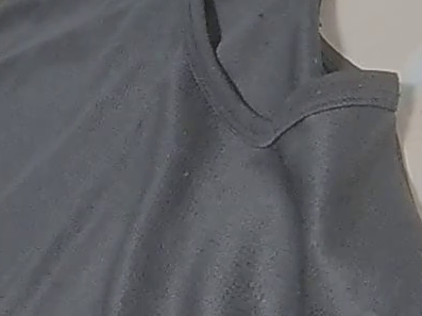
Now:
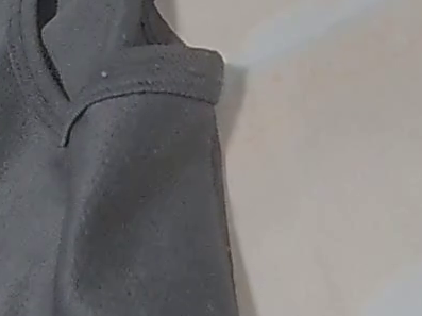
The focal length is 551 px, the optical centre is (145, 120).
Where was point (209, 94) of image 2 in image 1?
[392, 104]
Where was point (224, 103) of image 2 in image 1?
[400, 111]
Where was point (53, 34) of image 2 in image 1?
[226, 55]
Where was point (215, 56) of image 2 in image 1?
[393, 76]
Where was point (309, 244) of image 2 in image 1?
out of view
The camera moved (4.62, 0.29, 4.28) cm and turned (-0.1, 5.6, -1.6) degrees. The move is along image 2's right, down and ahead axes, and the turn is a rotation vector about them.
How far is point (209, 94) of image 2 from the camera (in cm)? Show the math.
In image 1: (392, 104)
Lens distortion: too large to triangulate
Depth ≈ 12.8 cm
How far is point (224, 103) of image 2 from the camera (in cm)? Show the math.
In image 1: (400, 111)
Lens distortion: too large to triangulate
Depth ≈ 13.5 cm
